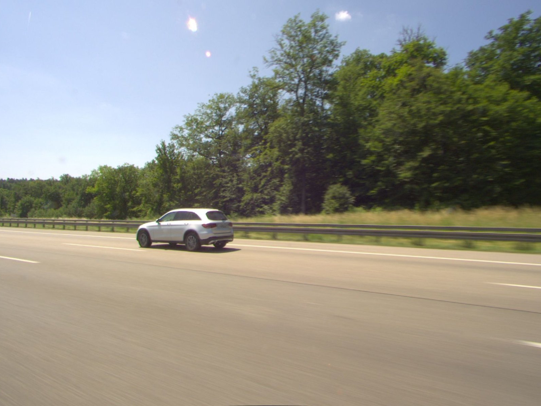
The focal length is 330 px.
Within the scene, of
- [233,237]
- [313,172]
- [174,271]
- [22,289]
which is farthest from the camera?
[313,172]

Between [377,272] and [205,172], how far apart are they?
54.4m

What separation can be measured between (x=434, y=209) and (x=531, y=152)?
29.3 ft

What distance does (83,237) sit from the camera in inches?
829

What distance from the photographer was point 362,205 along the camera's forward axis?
120 ft

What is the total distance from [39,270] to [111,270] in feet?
6.39

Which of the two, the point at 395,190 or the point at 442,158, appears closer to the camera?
the point at 442,158

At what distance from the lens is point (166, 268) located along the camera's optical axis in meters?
9.12

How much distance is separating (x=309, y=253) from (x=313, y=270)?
3.71 m

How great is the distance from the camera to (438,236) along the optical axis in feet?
48.8

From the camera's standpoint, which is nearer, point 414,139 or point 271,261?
point 271,261

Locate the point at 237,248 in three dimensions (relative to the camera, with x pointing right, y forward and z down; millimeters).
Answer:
(-1362, 13780, 1809)

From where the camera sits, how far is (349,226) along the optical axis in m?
17.2

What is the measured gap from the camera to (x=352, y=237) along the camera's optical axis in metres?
20.3

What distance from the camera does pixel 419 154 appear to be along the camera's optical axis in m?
29.9

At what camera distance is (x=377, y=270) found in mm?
8902

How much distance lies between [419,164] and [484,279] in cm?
2405

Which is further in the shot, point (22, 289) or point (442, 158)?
point (442, 158)

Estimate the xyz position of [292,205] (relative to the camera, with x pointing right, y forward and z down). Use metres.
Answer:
(2.79, 41.78, 0.31)

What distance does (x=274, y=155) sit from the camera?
46.9 m

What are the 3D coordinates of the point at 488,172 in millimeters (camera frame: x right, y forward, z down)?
(19050, 29316, -2556)

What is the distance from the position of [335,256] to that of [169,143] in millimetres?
70717

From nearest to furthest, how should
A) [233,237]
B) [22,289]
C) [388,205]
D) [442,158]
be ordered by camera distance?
[22,289] → [233,237] → [442,158] → [388,205]
